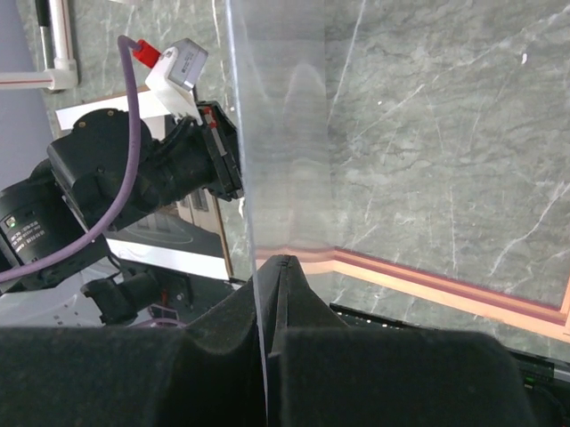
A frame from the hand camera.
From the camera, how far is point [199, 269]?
Approximately 25.6 in.

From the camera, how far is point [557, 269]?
Approximately 13.4 in.

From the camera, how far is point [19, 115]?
Approximately 30.5 in.

